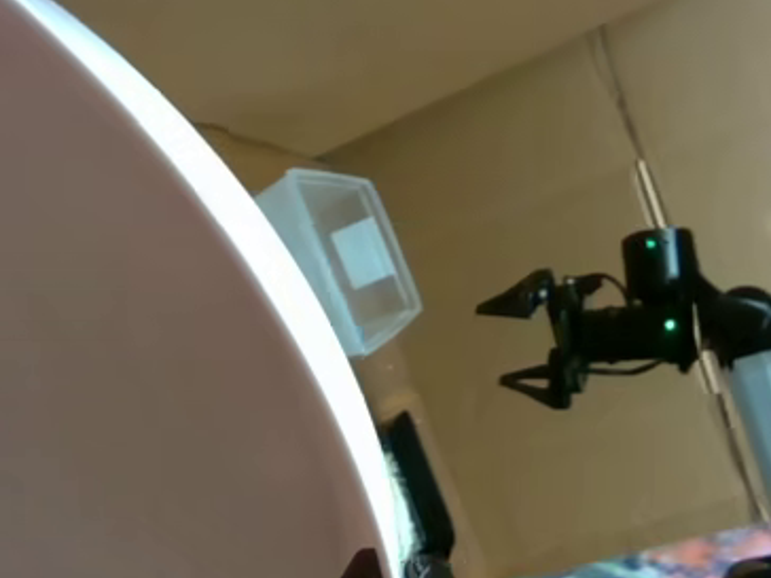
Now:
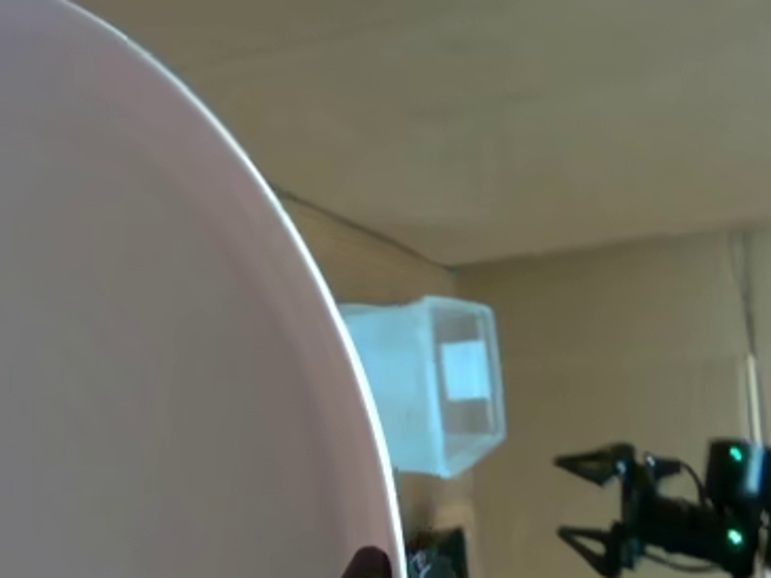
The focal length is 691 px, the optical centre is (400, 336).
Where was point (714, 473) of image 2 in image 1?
[634, 269]
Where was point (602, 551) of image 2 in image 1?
[547, 384]
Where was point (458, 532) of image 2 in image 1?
[404, 416]
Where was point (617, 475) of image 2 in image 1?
[541, 303]
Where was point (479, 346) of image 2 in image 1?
[370, 224]
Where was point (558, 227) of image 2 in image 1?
[413, 74]
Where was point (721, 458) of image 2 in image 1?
[637, 251]
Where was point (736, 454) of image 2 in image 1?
[650, 243]
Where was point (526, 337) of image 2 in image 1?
[418, 208]
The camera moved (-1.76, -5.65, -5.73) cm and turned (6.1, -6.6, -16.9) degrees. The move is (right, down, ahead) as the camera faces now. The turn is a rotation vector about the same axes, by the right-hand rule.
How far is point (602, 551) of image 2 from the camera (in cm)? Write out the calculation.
Match in image 1: (547, 384)
Lens distortion: small
Corrected for the turn = (547, 384) rotated by (-6.1, 6.6, 16.9) degrees = (602, 515)
Shift in y = 515 - 551 = -36 px
Pixels from centre = 515 - 336 = 179 px
Depth = (focal length * move down - pixels from centre * move ahead) / shift = (691 * (-5.65) - 179 * (-5.73)) / (-36) = (-3904.15 - (-1025.67)) / (-36) = -2878.48 / (-36) = 80.0 cm
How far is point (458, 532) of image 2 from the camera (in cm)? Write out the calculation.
Match in image 1: (404, 416)
Lens distortion: small
Corrected for the turn = (404, 416) rotated by (-6.1, 6.6, 16.9) degrees = (449, 501)
Shift in y = 501 - 532 = -31 px
Pixels from centre = 501 - 336 = 165 px
Depth = (focal length * move down - pixels from centre * move ahead) / shift = (691 * (-5.65) - 165 * (-5.73)) / (-31) = (-3904.15 - (-945.45)) / (-31) = -2958.7 / (-31) = 95.4 cm
